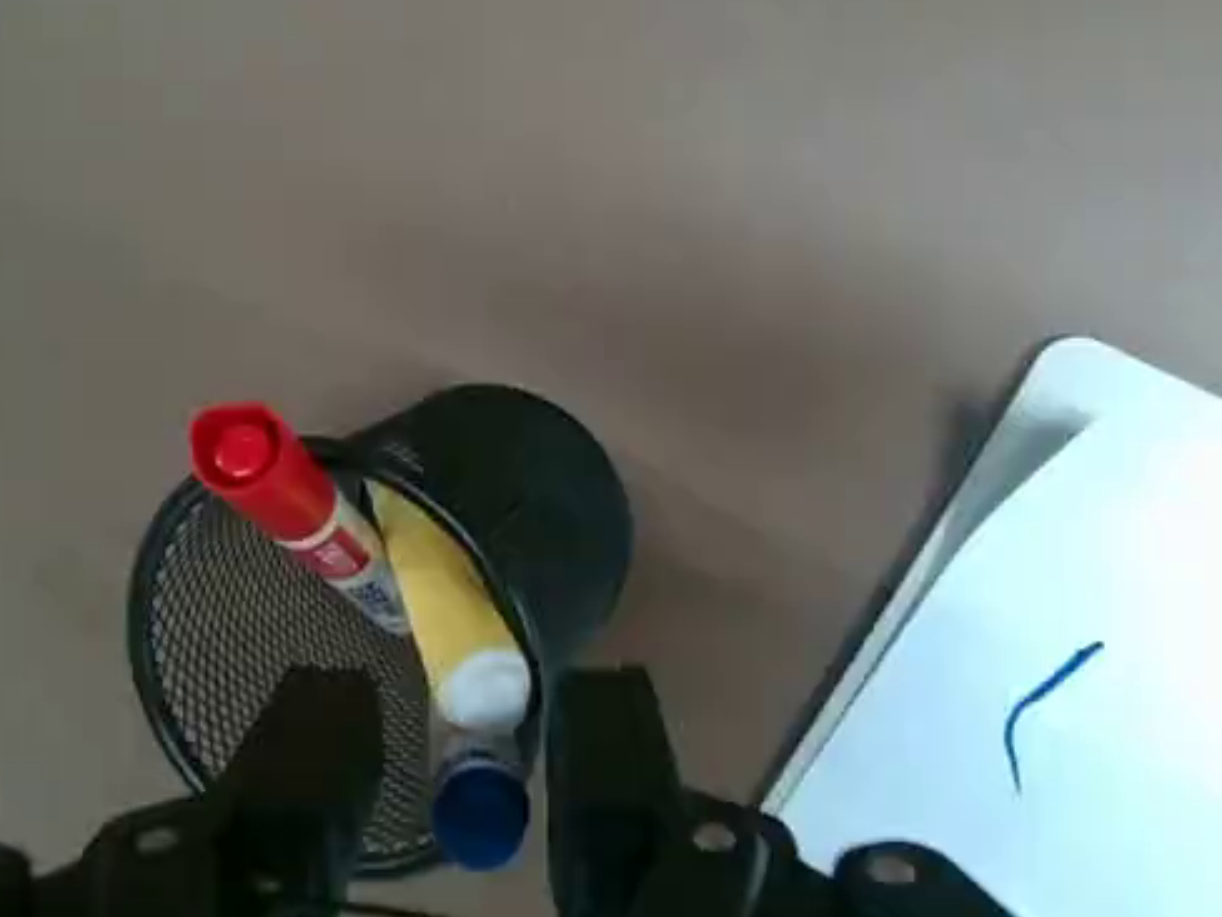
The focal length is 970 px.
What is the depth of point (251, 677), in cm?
22.3
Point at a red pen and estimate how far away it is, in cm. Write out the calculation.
Position in the image: (249, 457)
Edge pixels: (281, 544), (336, 489)
Size in the image = √((336 − 281)² + (544 − 489)²) = 78 px
Real size ≈ 1.3 cm
Depth = focal length × real size ÷ size in the image = 970 × 1.3 ÷ 78 = 16.2 cm
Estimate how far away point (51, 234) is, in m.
0.31
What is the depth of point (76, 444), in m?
0.32
